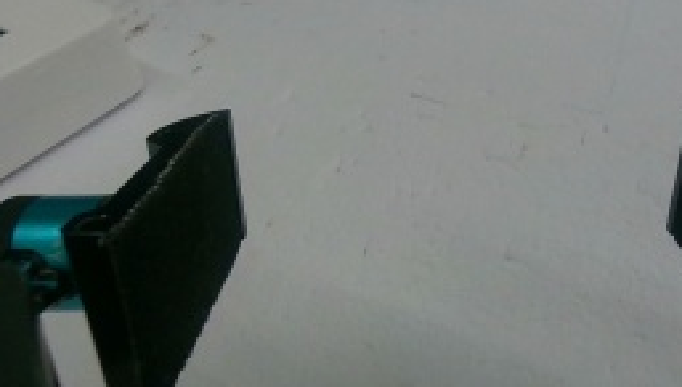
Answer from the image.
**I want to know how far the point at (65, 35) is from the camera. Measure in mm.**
190

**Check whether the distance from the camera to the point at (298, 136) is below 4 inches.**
No.

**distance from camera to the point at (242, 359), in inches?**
5.4

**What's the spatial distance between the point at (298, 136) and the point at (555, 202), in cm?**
8.4

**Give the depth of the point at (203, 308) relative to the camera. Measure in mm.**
95

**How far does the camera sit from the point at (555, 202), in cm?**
15.8

